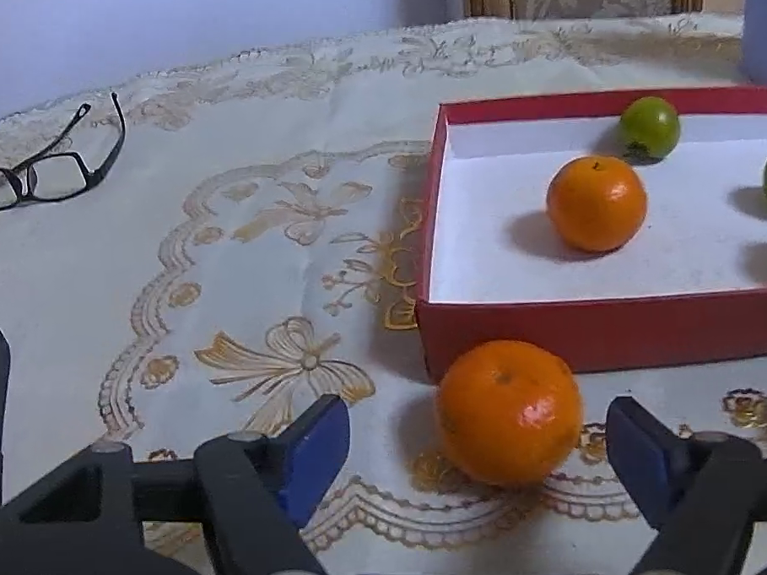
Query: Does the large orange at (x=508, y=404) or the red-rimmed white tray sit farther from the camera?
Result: I'd go with the red-rimmed white tray.
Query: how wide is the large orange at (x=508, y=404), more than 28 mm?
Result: yes
